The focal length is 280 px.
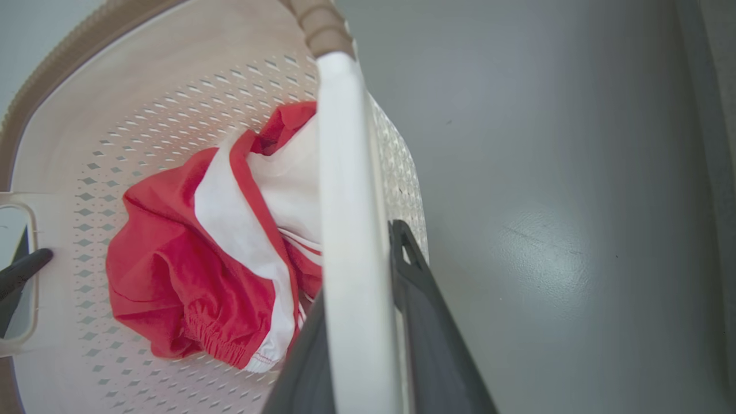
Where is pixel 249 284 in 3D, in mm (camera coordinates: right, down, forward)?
(-72, 48, 169)

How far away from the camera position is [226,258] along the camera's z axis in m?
0.168

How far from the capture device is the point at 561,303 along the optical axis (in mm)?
194

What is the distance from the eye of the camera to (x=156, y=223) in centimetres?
17.4

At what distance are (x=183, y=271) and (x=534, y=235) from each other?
0.234m

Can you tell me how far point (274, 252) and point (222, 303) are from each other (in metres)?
0.057

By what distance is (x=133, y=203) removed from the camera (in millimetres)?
190

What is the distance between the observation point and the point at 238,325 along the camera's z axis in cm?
16.7

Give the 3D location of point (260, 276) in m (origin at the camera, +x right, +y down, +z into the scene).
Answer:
(-0.063, 0.041, 0.162)

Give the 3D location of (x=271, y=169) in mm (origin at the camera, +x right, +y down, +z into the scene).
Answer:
(-54, -20, 157)

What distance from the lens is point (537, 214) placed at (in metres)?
0.198

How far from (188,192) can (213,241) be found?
0.111 ft

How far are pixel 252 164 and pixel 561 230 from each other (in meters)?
0.210

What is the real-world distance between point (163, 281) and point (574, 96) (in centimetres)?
30.8

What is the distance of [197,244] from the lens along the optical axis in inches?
6.81

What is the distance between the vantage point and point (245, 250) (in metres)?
0.154

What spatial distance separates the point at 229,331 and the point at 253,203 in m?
0.084

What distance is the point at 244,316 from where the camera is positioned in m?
0.170
